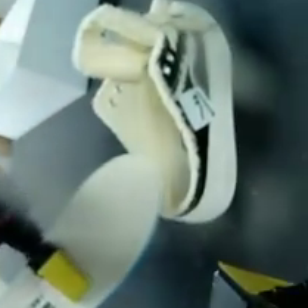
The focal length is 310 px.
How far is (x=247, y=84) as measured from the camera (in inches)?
11.85

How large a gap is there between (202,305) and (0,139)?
56.58 inches

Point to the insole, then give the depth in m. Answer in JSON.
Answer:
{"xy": [71, 239], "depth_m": 0.259}

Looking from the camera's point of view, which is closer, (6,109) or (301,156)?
(301,156)

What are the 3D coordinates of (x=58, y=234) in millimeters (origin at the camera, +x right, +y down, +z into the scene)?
(-85, 74, 267)

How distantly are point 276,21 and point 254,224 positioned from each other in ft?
0.66

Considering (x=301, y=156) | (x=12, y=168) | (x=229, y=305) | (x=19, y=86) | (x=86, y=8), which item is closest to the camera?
(x=229, y=305)

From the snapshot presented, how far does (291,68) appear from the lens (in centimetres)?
26.5

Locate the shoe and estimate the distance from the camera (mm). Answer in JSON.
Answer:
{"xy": [171, 99], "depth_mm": 251}

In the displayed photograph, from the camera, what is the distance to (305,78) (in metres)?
0.25

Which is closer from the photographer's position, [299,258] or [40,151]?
[299,258]

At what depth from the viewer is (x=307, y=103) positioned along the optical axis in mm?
247

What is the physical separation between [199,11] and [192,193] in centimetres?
21.6

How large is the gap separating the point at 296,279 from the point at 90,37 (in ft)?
0.94

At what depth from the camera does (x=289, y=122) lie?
0.26 meters

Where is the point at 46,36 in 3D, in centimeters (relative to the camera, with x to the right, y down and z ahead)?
(-18.7, -21.5, 51.1)

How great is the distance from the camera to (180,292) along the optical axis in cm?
29.5

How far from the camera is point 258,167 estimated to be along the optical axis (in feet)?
0.89

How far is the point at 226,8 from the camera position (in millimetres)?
341
